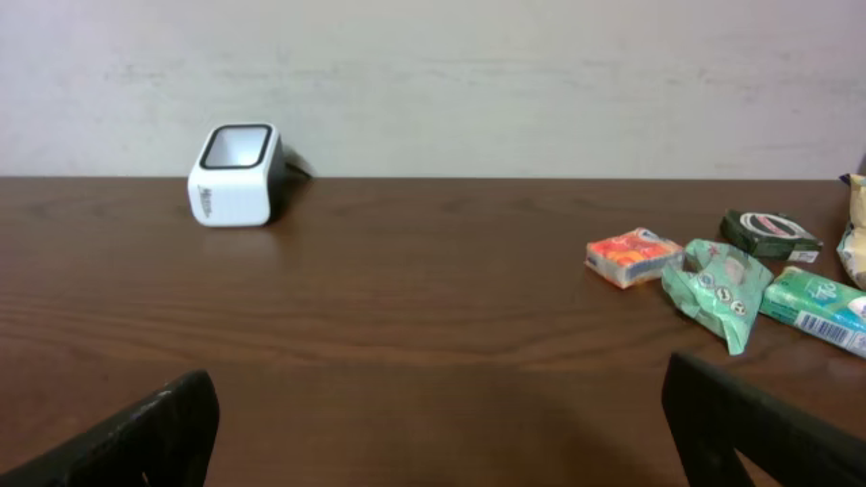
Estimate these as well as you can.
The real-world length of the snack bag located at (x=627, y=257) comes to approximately 8cm.
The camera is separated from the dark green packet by 43cm.
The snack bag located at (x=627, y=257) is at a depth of 39cm.
